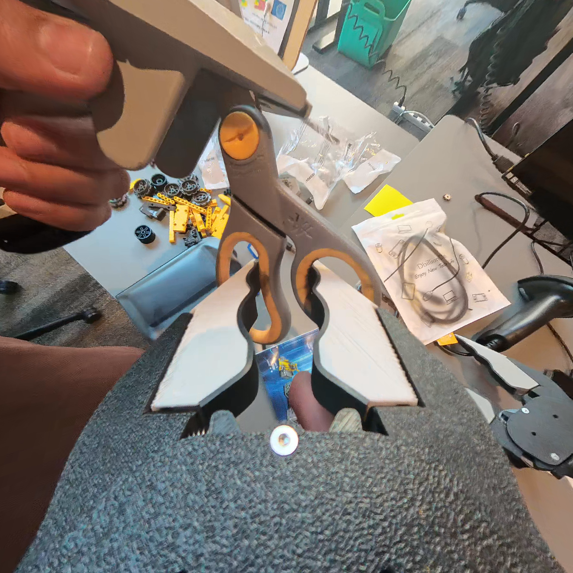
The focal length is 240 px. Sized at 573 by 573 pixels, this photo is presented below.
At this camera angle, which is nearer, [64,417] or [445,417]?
[445,417]

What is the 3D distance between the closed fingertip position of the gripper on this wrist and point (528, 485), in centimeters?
45.8

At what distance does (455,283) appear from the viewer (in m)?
0.374

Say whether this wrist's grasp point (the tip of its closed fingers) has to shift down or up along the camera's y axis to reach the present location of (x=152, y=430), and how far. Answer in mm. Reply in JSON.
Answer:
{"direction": "down", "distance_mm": 48}

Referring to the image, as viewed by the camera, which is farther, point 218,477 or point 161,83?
point 161,83

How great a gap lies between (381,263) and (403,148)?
0.388 metres

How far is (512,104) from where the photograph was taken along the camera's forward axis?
1449mm

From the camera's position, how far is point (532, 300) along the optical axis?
1.192 feet

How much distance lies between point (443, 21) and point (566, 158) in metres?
2.645

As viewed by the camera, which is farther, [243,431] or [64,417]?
[243,431]

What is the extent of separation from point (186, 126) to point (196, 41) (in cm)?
4.3

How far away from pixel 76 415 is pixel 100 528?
0.632 ft

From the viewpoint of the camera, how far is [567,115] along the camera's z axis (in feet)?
5.803

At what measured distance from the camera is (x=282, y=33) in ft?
1.678

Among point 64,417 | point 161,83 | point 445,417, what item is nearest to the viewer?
point 445,417

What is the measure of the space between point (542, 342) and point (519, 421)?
8.31 inches

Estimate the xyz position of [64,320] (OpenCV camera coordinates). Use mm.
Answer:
(-875, 133, 946)

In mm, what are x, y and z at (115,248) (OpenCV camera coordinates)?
(-322, -72, 454)

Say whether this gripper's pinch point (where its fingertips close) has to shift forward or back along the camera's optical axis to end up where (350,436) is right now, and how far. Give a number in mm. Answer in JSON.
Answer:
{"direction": "back", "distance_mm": 100}

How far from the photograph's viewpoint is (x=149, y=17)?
69 millimetres

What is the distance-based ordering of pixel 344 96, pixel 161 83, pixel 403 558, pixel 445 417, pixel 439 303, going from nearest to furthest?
pixel 403 558 < pixel 445 417 < pixel 161 83 < pixel 439 303 < pixel 344 96

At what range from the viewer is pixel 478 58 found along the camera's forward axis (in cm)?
157.8

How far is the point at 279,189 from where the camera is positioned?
0.110 metres

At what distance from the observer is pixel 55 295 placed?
1066mm

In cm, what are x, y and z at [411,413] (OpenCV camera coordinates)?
(3.2, 3.2, 6.1)

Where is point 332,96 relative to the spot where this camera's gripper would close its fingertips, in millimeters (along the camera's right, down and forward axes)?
(123, -489, 484)

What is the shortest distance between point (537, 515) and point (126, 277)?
0.702 m
